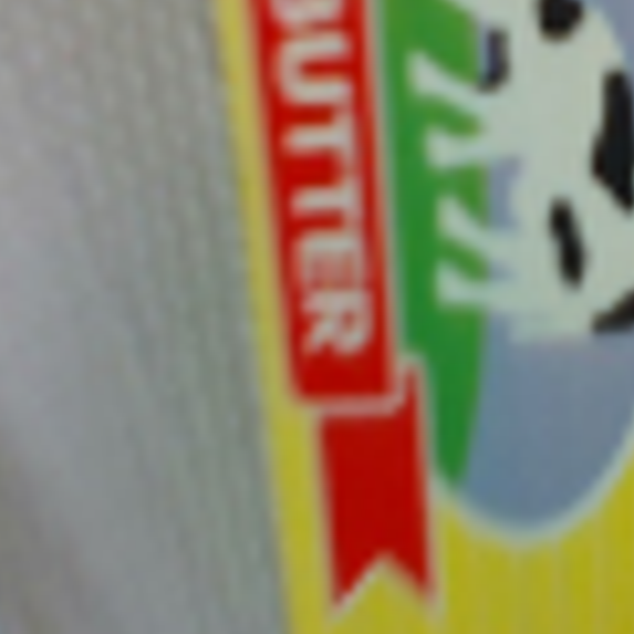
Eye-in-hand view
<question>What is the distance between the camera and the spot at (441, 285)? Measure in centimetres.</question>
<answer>7.9 cm</answer>
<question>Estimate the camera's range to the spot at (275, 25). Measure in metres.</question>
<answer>0.076 m</answer>
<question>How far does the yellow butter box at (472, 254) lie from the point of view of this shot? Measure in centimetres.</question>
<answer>7.8 cm</answer>
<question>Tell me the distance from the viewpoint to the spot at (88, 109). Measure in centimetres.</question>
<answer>9.7 cm</answer>
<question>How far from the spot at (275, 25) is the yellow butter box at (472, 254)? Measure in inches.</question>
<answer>0.6 in</answer>
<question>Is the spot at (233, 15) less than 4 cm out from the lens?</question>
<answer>no</answer>
